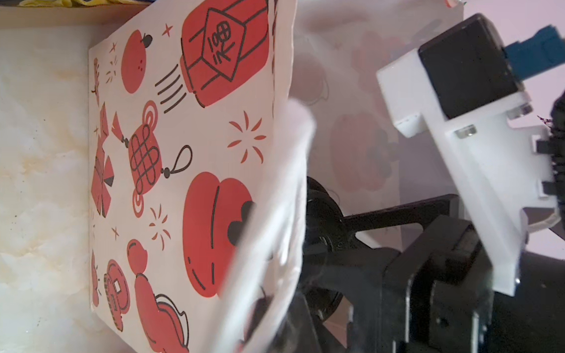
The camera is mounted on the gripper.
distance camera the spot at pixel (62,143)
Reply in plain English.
Approximately 268 mm.
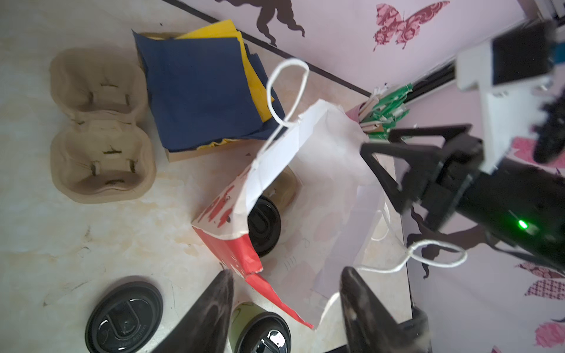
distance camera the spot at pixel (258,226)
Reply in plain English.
Approximately 292 mm.
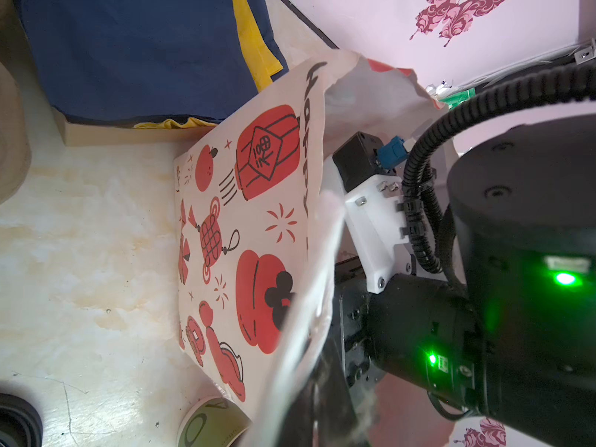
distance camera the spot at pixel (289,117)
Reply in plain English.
Approximately 150 mm.
